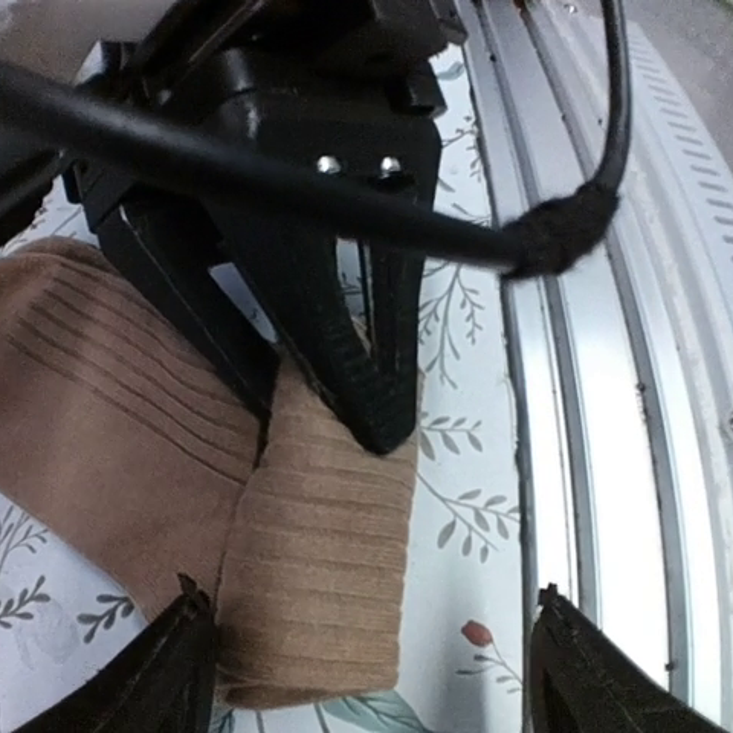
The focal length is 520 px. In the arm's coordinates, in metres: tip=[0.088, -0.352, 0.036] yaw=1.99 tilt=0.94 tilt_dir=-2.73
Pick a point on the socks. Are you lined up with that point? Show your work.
Socks: at (84, 413)
Spot straight below the gripper: (371, 622)
Offset right in the image ≈ -0.085 m
Offset up in the image ≈ 0.052 m
Image right, in the arm's axes = (cos(yaw), sin(yaw)) = (cos(1.99), sin(1.99)) = (-0.407, 0.913)
Image up, in the arm's axes = (-sin(yaw), cos(yaw)) = (-0.913, -0.407)
Move = offset right × image right + offset up × image up = -0.085 × (-0.407, 0.913) + 0.052 × (-0.913, -0.407) = (-0.013, -0.099) m
New position = tip + move = (0.088, -0.352) + (-0.013, -0.099) = (0.075, -0.451) m
Length of the move = √((-0.013)² + (-0.099)²) = 0.100 m
Lined up (within 0.02 m)? 0.100 ≥ 0.02, so no
